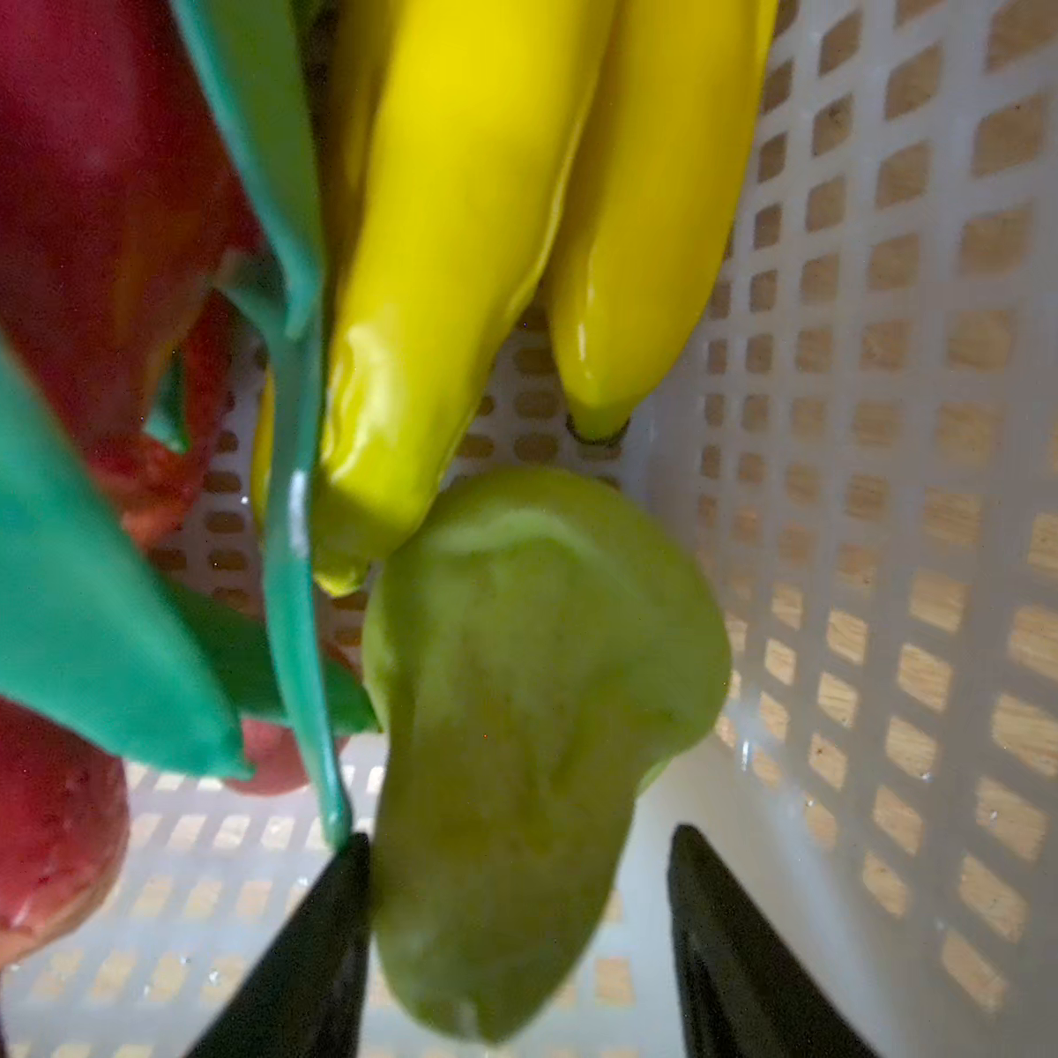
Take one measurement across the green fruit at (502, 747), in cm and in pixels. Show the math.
Physical size ≈ 4.8 cm
Edge pixels: (363, 668), (631, 821)
Size in the image = √((631 - 363)² + (821 - 668)²) = 309 px
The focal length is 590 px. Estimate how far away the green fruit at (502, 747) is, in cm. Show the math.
Depth = focal length · physical size / size in the image = 590 · 4.8 / 309 = 9.2 cm
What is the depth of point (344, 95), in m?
0.073
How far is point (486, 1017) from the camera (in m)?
0.079
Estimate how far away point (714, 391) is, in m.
0.124
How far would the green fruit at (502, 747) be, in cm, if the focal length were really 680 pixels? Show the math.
Depth = focal length · physical size / size in the image = 680 · 4.8 / 309 = 10.6 cm
